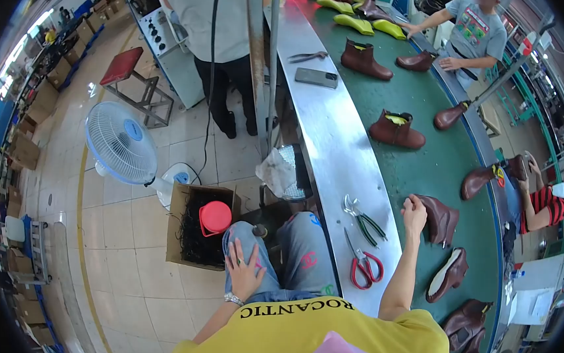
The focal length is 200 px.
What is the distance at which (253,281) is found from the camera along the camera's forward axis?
0.494 m

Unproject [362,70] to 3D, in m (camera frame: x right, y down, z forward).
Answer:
(0.362, -0.479, 0.776)

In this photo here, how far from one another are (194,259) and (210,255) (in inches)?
4.04

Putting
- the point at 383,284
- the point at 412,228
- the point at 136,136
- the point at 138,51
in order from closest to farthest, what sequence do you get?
the point at 412,228
the point at 383,284
the point at 136,136
the point at 138,51

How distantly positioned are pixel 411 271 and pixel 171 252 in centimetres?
106.2

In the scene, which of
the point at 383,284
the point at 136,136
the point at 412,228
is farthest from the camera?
the point at 136,136

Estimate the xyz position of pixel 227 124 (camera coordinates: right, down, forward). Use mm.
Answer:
(-376, -360, 1334)

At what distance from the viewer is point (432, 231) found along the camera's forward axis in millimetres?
559

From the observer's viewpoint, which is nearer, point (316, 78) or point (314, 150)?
point (314, 150)

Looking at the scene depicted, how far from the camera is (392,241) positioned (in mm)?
544

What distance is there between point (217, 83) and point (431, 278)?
136.8cm

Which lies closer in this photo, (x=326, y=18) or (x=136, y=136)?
(x=136, y=136)

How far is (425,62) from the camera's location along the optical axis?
77.5 cm

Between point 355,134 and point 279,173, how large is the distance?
1.251 feet

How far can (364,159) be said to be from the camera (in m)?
0.635

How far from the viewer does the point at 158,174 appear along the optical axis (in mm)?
1330

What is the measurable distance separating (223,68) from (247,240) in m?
0.844

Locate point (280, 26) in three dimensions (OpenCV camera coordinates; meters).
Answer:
(-0.011, -0.826, 0.891)

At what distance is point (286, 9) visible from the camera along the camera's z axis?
93.6cm

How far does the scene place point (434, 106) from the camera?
76.4 cm

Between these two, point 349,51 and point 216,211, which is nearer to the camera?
point 349,51

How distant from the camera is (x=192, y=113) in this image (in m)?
1.532

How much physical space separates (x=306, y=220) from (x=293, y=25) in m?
0.992
